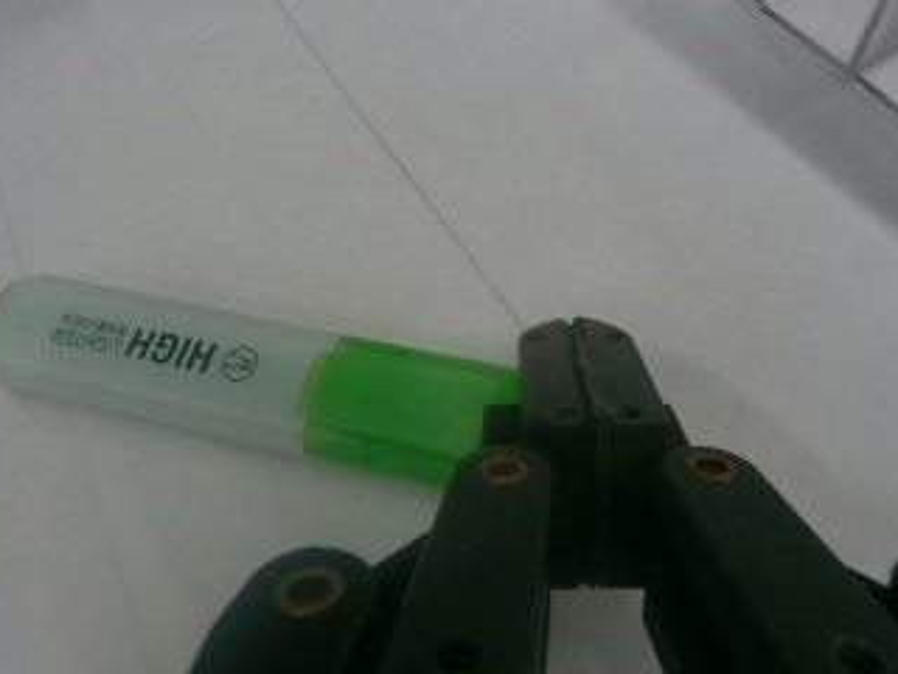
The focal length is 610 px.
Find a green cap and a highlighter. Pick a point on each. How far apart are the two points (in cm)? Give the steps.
Green cap: pixel (394, 400), depth ≈ 10.7 cm
Highlighter: pixel (251, 380), depth ≈ 11.6 cm
Offset across the image ≈ 2.9 cm
Depth offset = 11.6 − 10.7 = 0.9 cm
Distance = √(offset across the image² + depth offset²) = √(2.9² + 0.9²) = 3.0 cm
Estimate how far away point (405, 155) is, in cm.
14.8
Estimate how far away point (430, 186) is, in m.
0.144
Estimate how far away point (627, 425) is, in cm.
7.4
